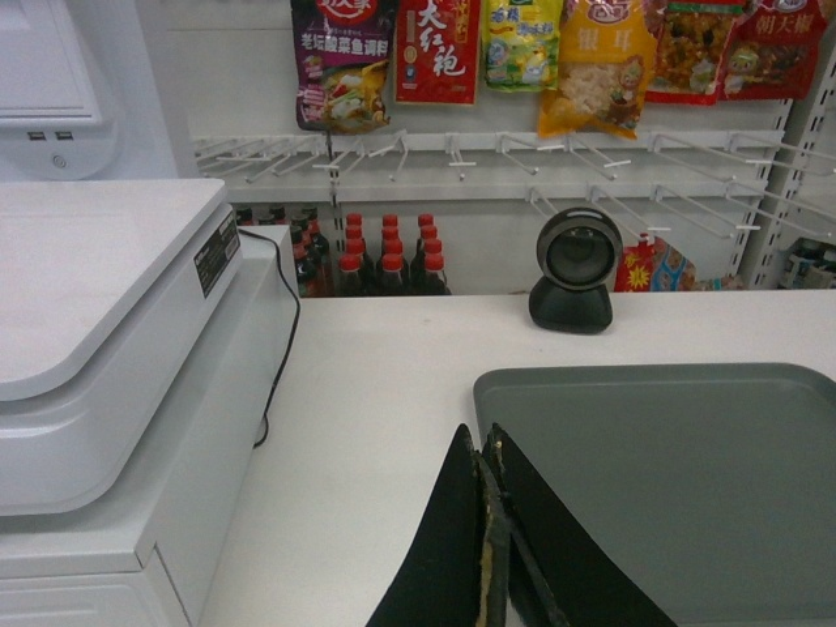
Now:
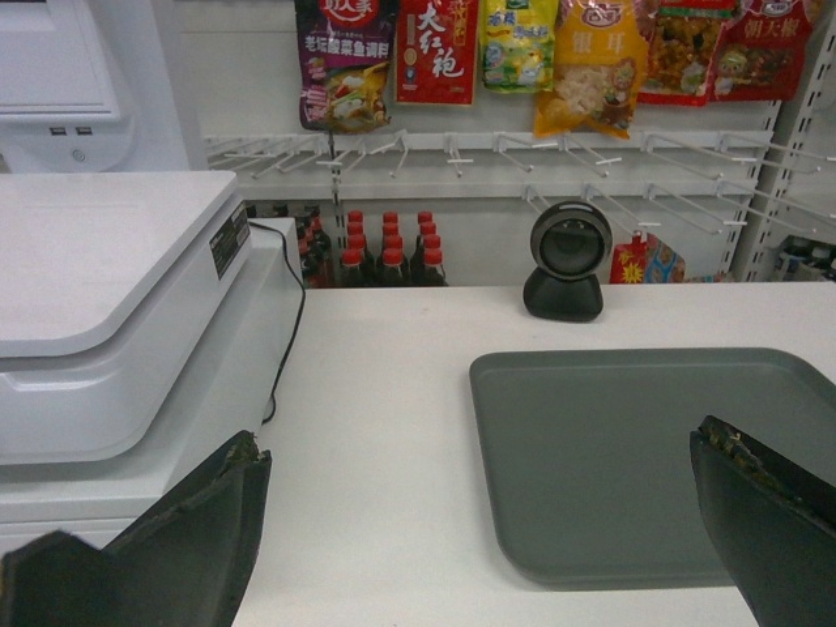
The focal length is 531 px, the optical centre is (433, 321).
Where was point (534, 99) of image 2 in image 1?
[538, 99]
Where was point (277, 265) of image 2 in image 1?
[270, 277]
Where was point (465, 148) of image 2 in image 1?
[467, 148]
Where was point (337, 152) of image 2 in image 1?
[335, 153]
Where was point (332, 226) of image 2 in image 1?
[330, 229]
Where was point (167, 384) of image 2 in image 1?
[145, 420]
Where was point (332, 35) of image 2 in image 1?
[329, 33]
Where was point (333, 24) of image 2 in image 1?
[331, 20]
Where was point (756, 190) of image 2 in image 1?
[766, 191]
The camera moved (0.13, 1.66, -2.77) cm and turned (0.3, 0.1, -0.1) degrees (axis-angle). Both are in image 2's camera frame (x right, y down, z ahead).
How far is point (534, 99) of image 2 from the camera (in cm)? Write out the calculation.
Match in image 1: (538, 99)
Lens distortion: small
Without the rotation = (538, 99) rotated by (-0.3, -0.1, 0.1) degrees = (537, 103)
Parallax in y = 103 - 99 = 4 px, too small to triangulate
Depth ≈ 100.3 cm
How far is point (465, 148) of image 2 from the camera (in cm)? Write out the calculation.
Match in image 1: (467, 148)
Lens distortion: small
Without the rotation = (467, 148) rotated by (-0.3, -0.1, 0.1) degrees = (466, 151)
Parallax in y = 151 - 148 = 3 px, too small to triangulate
Depth ≈ 103.0 cm
